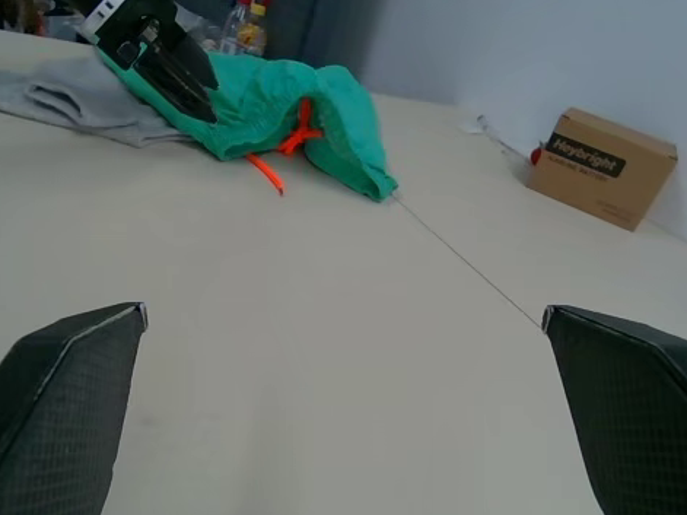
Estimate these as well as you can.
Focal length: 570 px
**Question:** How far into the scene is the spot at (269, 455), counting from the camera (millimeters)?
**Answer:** approx. 219 mm

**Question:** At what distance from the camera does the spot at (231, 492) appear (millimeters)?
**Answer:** approx. 200 mm

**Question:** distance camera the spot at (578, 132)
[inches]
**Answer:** approx. 26.8 in

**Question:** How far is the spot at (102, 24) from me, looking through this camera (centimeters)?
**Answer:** approx. 36.8 cm

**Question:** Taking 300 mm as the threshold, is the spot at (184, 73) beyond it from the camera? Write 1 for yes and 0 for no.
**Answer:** 1

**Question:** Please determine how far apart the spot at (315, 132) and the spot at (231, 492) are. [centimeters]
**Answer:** approx. 35.7 cm

